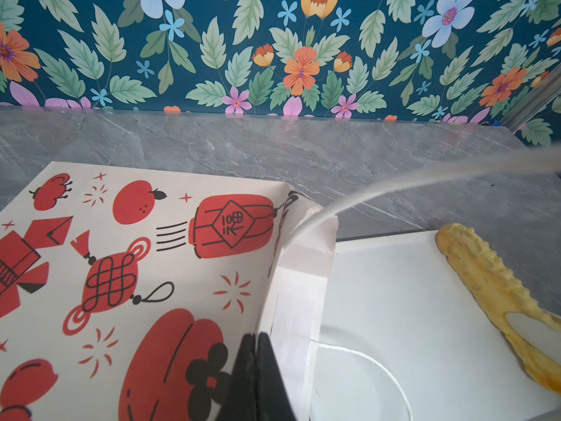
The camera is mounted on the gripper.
- the paper bag located at (117,255) compared to pixel (397,303), nearer: The paper bag located at (117,255).
- pixel (420,325) distance from viewpoint: 30.4cm.
- deeper of pixel (52,260) and pixel (62,108): Pixel (62,108).
- pixel (350,20) depth: 42.3cm.
- true distance pixel (420,325) to the paper bag located at (117,255): 34.2cm.
- camera-to-pixel (67,123) distance: 36.6cm.
- true distance pixel (62,108) to pixel (67,123): 6.0cm.
